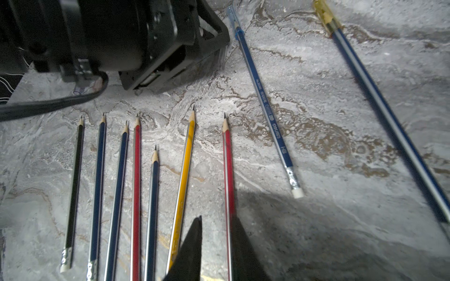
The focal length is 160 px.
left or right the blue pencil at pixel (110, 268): Left
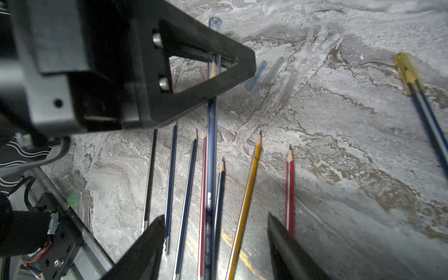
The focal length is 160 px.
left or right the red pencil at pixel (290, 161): Right
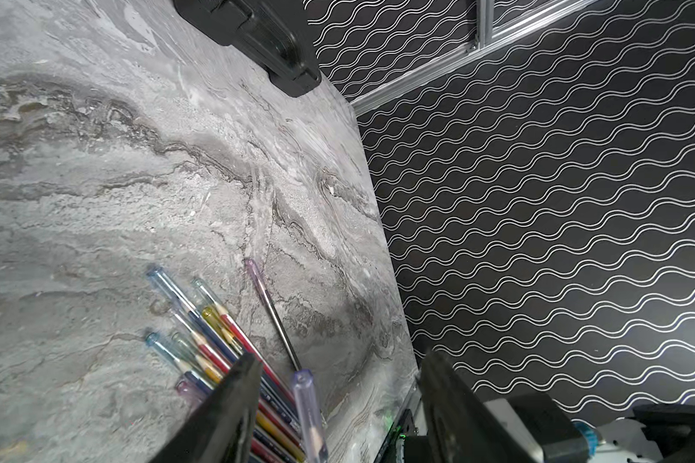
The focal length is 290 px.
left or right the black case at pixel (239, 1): Left
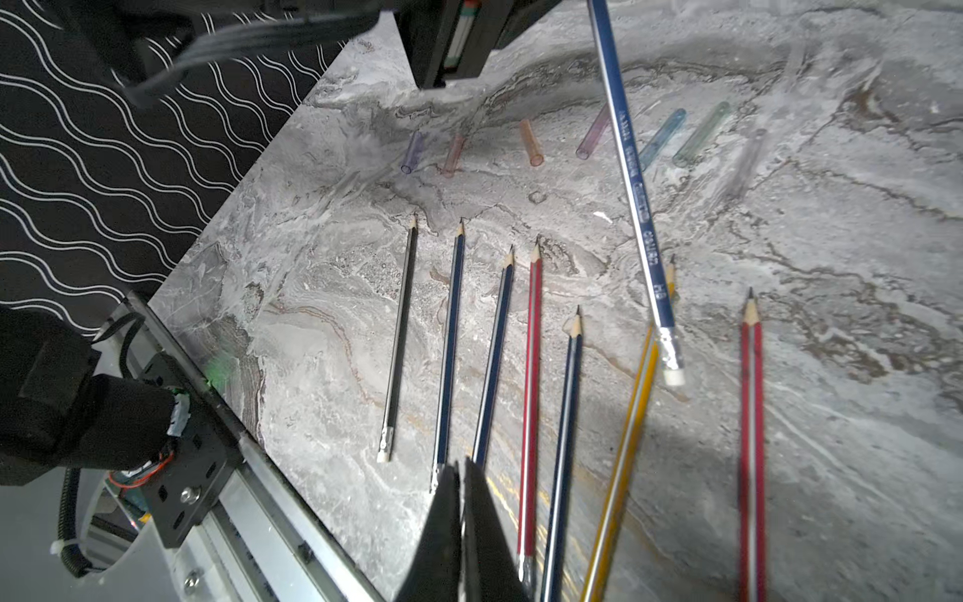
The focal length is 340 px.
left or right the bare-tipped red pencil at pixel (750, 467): Right
